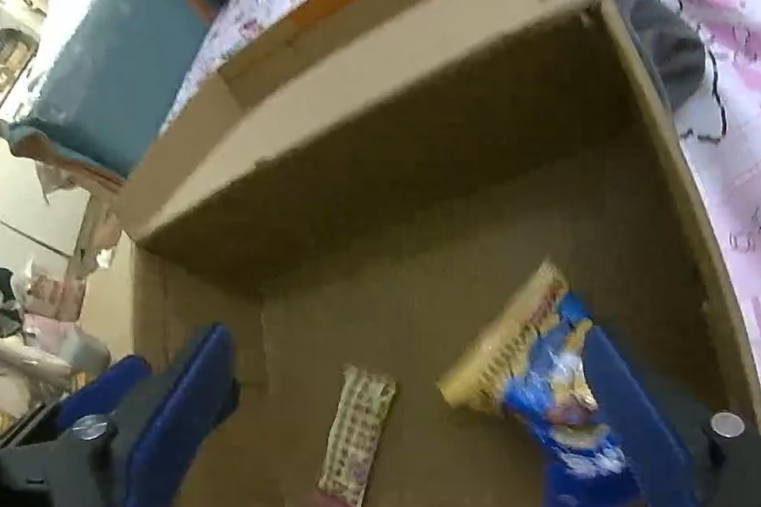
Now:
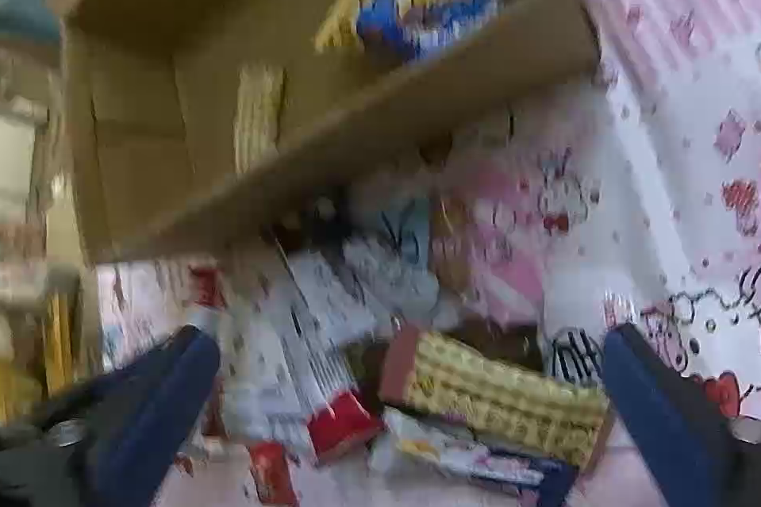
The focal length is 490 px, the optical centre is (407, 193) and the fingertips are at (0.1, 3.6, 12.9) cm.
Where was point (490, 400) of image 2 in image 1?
out of view
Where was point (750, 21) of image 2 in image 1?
out of view
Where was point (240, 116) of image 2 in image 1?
[337, 421]
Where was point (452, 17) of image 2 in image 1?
[614, 435]
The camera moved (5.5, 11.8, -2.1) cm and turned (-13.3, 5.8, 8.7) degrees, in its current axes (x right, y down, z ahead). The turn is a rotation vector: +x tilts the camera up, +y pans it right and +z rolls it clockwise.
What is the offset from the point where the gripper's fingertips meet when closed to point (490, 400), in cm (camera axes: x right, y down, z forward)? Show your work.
Match in image 1: out of view, so can't triangulate
Estimated depth ≈ 17.6 cm
Right of the camera ≈ 3.2 cm
Down from the camera ≈ 8.0 cm
From the fingertips = (right, down, depth) − fingertips = (3.2, 8.0, 17.6) − (0.1, 3.6, 12.9) = (3.1, 4.4, 4.7) cm
Would the fingertips close on that exact spot? no
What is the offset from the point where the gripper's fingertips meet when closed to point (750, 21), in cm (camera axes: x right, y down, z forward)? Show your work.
Match in image 1: out of view, so can't triangulate
Estimated depth ≈ 15.6 cm
Right of the camera ≈ 14.1 cm
Down from the camera ≈ -7.1 cm
From the fingertips = (right, down, depth) − fingertips = (14.1, -7.1, 15.6) − (0.1, 3.6, 12.9) = (14.0, -10.7, 2.7) cm
Would the fingertips close on that exact spot? no
